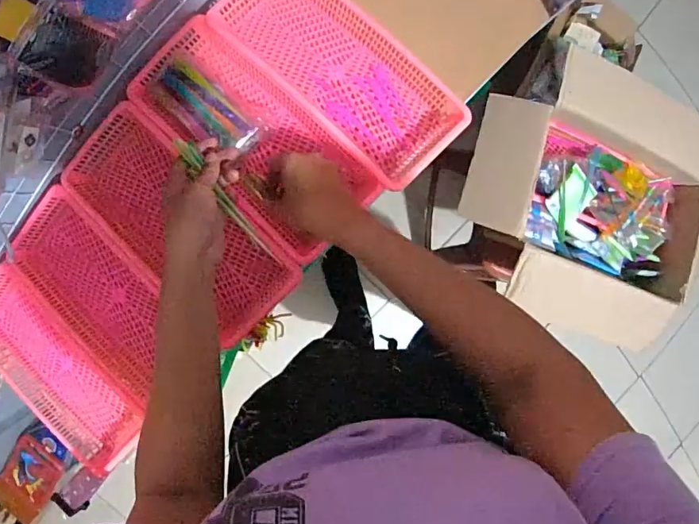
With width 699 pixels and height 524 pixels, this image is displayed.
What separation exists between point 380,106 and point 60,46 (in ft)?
1.181

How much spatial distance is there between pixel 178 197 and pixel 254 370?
0.903 metres

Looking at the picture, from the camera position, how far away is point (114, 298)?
57.4cm

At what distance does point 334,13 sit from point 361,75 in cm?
8.9

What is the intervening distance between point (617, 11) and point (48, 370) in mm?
1610

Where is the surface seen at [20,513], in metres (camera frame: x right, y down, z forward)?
(-1.049, 0.812, 1.166)

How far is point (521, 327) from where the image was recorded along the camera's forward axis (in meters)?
0.384

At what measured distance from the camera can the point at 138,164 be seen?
0.534 metres

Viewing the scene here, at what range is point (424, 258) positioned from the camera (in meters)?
0.428

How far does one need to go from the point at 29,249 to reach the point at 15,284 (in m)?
0.061

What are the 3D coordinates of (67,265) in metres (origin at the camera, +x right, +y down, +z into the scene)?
(-0.362, 0.000, 0.559)

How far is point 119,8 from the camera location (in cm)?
33.2

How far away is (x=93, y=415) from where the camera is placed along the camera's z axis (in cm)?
59.5

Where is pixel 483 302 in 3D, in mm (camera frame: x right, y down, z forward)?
(113, 32, 400)

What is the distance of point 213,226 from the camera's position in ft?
1.397

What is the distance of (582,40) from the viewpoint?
43.50 inches

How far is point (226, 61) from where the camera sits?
556 mm
